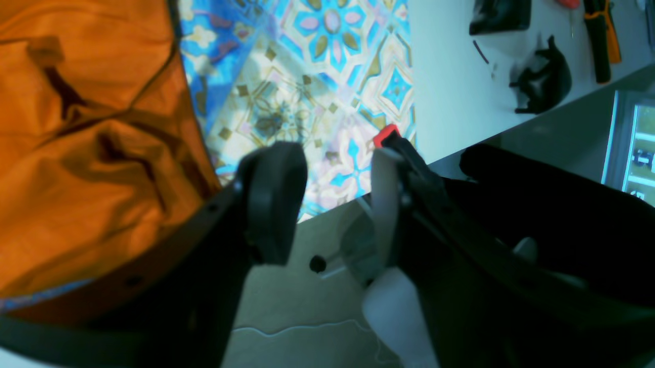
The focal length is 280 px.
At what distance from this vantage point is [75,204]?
0.537 ft

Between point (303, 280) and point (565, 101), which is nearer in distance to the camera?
point (565, 101)

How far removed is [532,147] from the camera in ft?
4.809

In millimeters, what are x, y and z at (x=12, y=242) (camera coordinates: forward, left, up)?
(154, 177, -32)

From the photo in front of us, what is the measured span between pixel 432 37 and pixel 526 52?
0.610 ft

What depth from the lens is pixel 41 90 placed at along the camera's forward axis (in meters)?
0.140

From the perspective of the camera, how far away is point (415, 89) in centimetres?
28.8

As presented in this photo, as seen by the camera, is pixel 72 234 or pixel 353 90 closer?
pixel 72 234

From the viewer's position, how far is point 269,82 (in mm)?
210

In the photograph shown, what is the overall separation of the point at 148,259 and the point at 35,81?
0.480ft

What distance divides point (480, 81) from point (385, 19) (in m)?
0.163

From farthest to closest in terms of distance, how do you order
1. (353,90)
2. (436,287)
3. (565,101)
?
(565,101), (353,90), (436,287)

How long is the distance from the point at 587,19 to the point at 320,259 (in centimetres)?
109.7

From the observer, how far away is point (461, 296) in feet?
0.222

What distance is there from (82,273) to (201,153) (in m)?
0.103

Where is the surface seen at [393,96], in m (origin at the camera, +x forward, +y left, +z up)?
(0.275, -0.064, 0.086)

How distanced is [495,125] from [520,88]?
0.053 meters

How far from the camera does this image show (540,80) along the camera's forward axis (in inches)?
13.68

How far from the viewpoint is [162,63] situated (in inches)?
6.66

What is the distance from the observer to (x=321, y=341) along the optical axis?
4.451 feet

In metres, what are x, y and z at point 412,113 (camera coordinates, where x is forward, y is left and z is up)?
(0.293, -0.088, 0.075)

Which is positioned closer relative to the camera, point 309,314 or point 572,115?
point 309,314

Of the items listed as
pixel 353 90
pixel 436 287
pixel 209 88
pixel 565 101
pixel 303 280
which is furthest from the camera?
pixel 303 280
